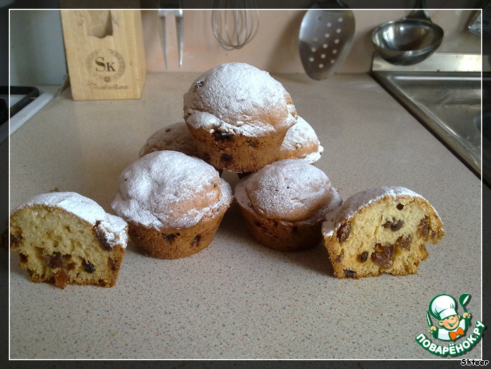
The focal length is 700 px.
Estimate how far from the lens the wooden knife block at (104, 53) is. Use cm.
82.8
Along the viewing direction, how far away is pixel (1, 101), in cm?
76.3
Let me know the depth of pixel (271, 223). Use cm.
54.1
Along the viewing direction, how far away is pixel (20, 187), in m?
0.634
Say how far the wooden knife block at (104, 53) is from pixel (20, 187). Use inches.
9.9
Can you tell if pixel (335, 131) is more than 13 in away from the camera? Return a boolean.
True
